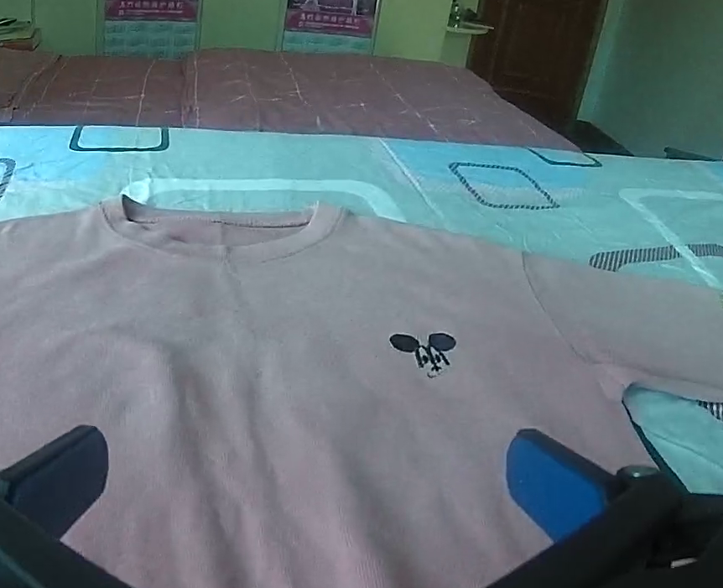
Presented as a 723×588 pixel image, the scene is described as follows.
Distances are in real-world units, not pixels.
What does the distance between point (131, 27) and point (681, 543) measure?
8.770ft

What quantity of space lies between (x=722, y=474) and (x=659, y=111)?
3.242m

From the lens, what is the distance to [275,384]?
0.365 meters

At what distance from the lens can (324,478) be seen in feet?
1.024

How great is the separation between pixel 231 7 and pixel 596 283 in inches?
90.24

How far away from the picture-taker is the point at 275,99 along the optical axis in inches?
60.10

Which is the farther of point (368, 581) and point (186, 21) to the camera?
point (186, 21)

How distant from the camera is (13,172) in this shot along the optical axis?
53.2 cm

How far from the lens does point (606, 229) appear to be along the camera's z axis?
64.7cm

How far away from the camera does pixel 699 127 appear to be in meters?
2.779

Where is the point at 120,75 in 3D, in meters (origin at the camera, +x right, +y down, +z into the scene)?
(-0.724, -0.665, 1.716)

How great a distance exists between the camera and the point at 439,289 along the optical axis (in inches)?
18.87

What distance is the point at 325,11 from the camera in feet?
8.138

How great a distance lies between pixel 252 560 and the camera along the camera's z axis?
10.42 inches

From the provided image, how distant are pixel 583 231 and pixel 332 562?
1.570ft

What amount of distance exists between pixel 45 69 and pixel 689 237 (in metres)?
1.853

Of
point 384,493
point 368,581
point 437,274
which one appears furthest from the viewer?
point 437,274

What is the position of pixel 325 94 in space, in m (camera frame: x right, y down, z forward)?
(-0.092, -0.543, 1.640)

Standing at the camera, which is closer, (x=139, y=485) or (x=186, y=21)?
(x=139, y=485)

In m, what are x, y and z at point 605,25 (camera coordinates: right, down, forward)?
(1.501, -1.598, 3.319)

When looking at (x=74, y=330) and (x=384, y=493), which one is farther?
(x=74, y=330)

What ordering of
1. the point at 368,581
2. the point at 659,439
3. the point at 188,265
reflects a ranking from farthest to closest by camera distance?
the point at 188,265
the point at 659,439
the point at 368,581

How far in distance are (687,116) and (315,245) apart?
305.4 cm
